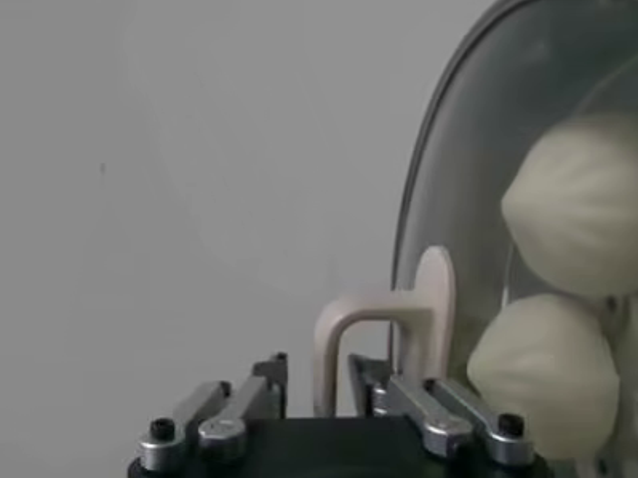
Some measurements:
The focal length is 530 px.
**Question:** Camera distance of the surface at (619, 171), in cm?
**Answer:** 19.9

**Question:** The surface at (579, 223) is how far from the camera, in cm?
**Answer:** 20.5

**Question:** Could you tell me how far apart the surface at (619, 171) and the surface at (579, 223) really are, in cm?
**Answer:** 2.3

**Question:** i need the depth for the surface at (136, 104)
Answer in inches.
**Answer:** 18.8

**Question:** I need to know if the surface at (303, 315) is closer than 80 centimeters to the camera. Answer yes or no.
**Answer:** Yes.

